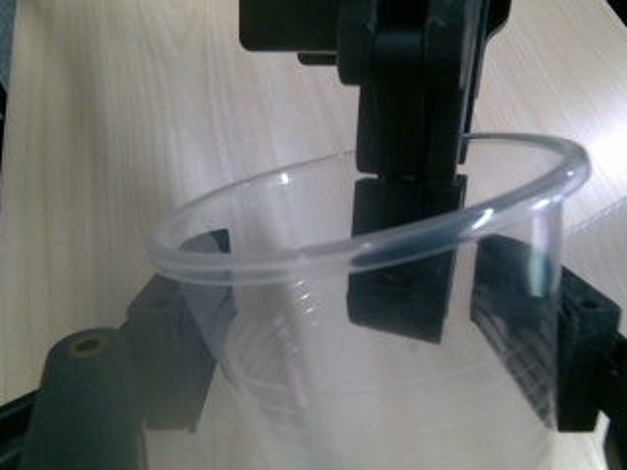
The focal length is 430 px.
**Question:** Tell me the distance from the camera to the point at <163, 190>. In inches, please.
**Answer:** 7.0

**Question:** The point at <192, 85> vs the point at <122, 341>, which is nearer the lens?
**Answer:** point at <122, 341>

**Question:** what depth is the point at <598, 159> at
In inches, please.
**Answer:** 12.8

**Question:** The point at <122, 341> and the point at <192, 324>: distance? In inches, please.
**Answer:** 0.6

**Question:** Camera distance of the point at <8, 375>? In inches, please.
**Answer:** 5.1

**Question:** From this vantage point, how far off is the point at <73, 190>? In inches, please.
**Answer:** 6.5

